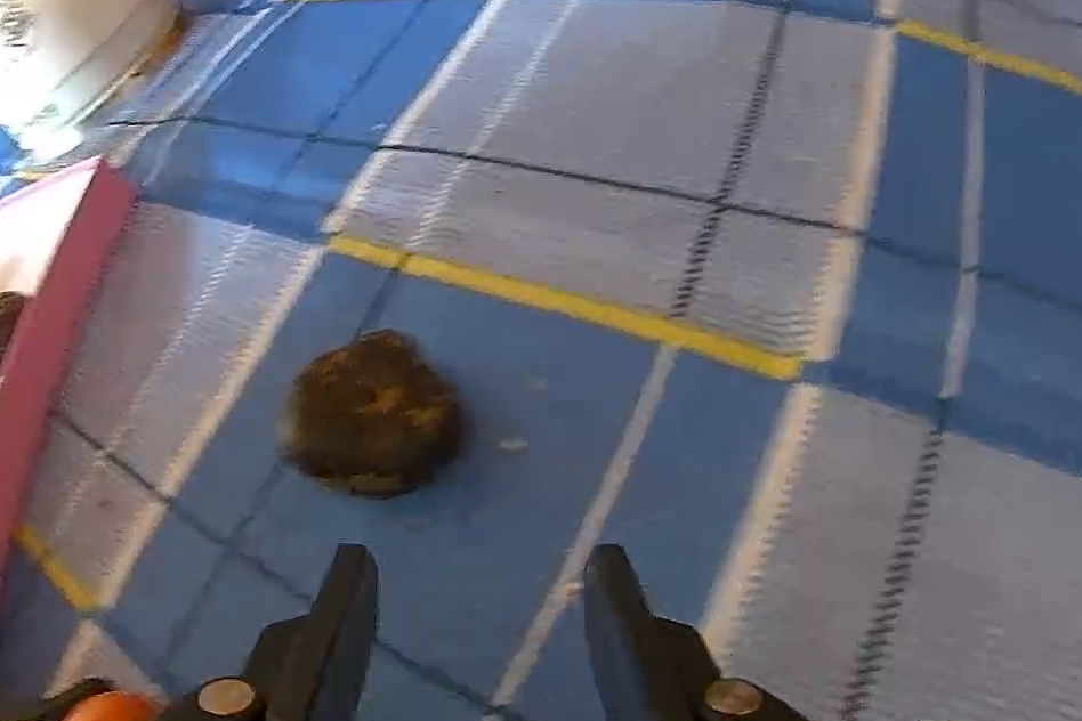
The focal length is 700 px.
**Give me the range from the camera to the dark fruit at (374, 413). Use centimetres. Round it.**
17

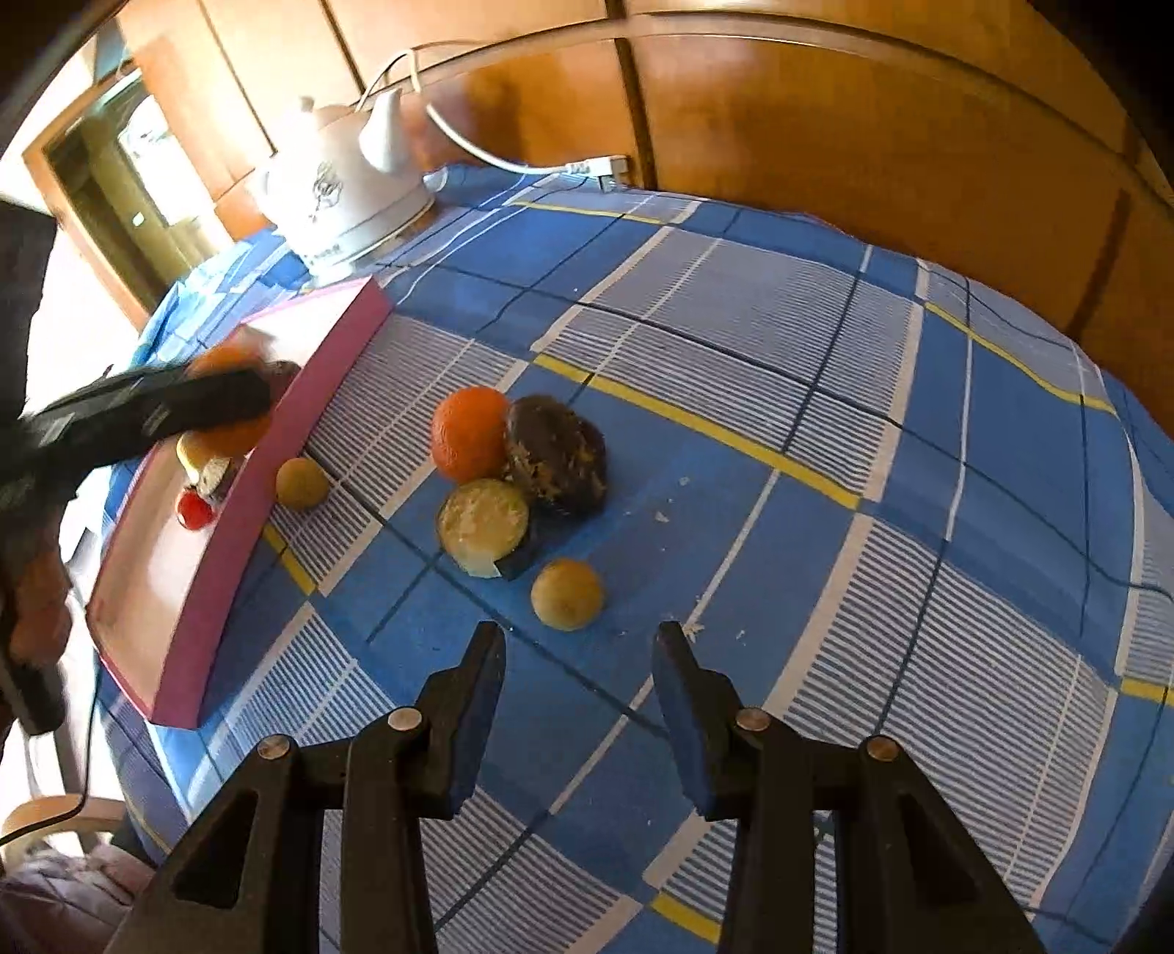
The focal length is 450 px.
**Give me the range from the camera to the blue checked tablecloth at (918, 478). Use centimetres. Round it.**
15

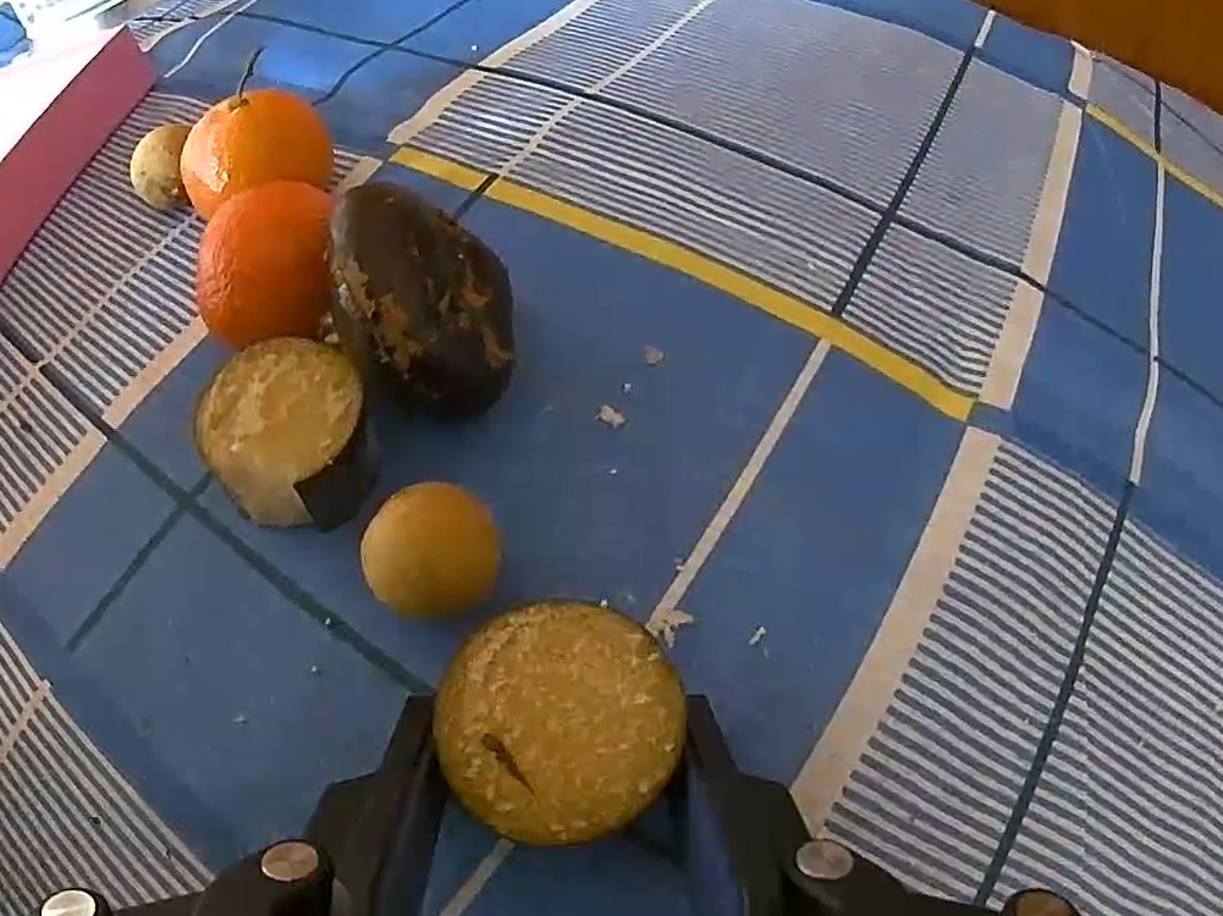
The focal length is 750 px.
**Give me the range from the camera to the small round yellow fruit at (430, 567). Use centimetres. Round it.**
12

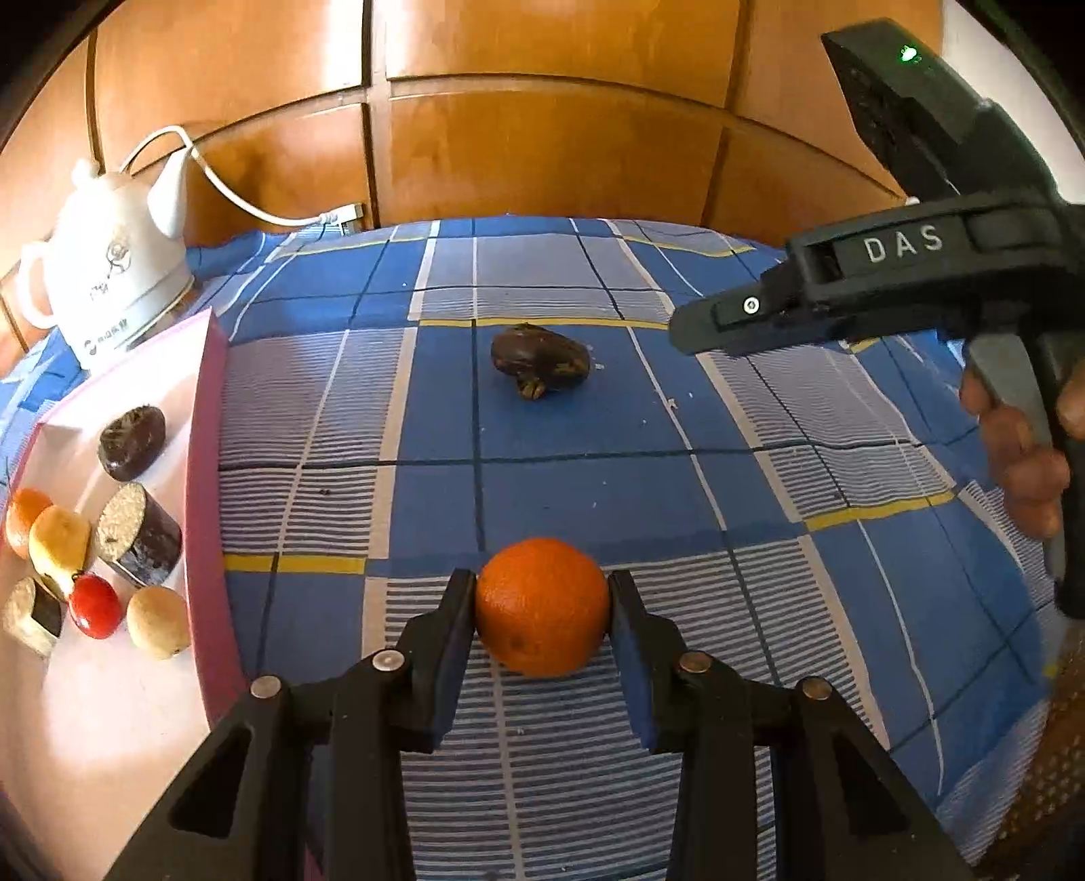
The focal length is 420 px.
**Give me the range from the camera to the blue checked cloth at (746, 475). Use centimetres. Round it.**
18

